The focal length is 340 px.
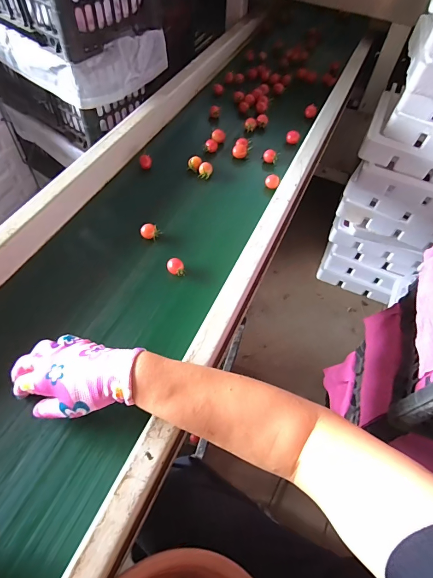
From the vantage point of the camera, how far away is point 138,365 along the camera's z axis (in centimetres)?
35.5

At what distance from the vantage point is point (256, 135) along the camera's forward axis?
78.2 cm

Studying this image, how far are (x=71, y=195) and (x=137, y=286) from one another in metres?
0.20

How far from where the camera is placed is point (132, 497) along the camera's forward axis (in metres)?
0.33

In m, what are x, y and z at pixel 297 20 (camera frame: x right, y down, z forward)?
(0.265, -0.881, 1.120)

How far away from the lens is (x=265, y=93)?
0.84 m

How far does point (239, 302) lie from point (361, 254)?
0.77 meters

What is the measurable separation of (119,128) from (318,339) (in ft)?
2.75

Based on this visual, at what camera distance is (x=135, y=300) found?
20.32 inches

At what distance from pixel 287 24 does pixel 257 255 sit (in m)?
1.05

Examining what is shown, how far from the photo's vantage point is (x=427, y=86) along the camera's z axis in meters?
0.69

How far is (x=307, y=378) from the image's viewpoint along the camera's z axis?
1041 millimetres

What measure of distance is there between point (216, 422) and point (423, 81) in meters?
0.76

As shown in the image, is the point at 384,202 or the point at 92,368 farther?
the point at 384,202

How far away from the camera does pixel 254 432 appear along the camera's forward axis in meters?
0.34

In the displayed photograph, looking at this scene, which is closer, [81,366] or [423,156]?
[81,366]

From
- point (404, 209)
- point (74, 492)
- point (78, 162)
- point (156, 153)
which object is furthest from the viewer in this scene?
point (404, 209)

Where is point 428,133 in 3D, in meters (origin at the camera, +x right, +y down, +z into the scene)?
(0.485, -0.354, 0.781)

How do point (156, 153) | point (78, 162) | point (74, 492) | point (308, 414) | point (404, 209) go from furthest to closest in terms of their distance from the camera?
point (404, 209) → point (156, 153) → point (78, 162) → point (74, 492) → point (308, 414)

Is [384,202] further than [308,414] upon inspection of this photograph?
Yes

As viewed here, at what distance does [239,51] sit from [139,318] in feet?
2.87

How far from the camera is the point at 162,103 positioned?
2.419 ft

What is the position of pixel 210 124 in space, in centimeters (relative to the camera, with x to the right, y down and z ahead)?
(-1.3, -38.6, 80.1)
